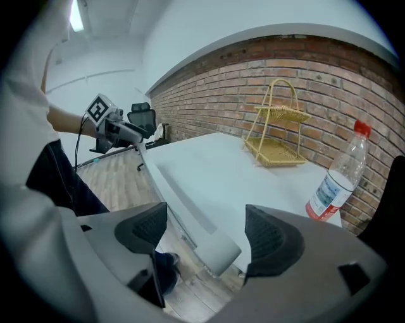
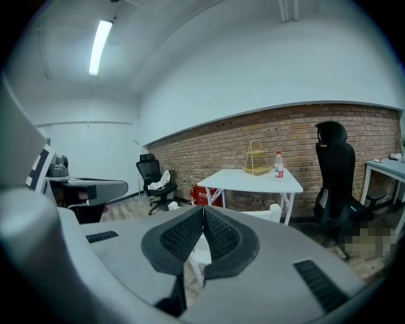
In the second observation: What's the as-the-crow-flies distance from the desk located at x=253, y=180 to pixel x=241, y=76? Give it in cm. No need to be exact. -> It comes to 116 centimetres.
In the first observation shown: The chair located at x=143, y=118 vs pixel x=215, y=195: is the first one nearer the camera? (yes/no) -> no
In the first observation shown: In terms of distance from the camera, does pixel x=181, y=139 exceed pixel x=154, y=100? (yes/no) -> no
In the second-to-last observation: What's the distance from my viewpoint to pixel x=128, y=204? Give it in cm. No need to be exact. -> It's 92 centimetres away.
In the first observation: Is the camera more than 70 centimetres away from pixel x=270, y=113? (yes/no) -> no
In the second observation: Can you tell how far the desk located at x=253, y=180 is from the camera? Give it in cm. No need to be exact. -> 73 centimetres from the camera.
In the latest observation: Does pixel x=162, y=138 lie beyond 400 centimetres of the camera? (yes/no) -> no
